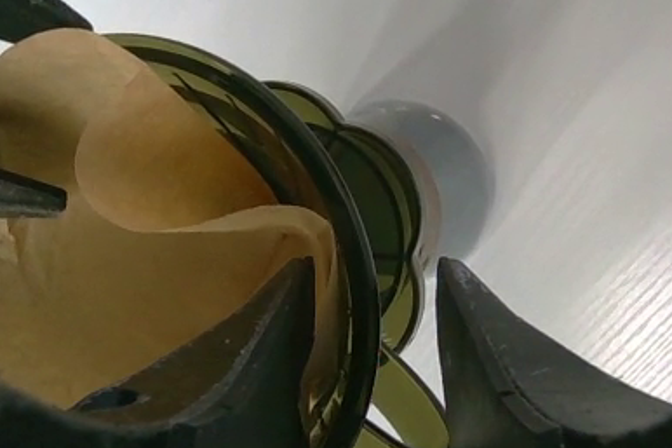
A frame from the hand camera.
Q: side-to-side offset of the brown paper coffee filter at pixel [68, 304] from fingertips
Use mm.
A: left by 67
